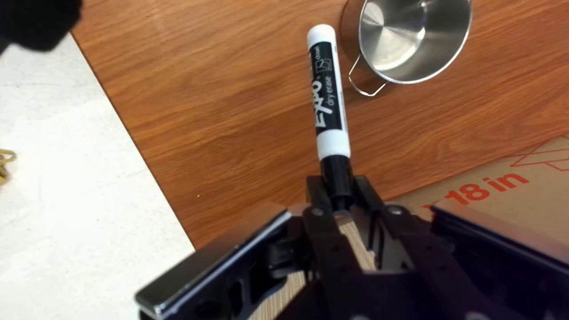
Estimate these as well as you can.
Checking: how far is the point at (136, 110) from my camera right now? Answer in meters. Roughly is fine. 0.34 meters
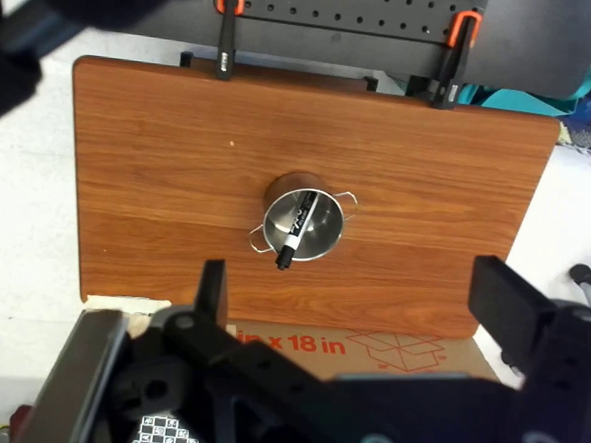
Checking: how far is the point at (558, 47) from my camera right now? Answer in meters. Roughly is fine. 0.55 meters
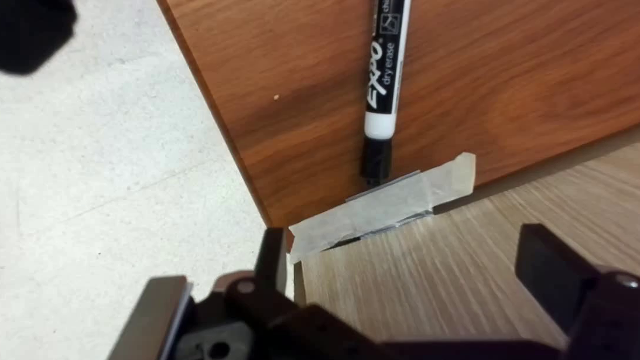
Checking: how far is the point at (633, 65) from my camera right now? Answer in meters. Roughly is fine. 0.24 meters
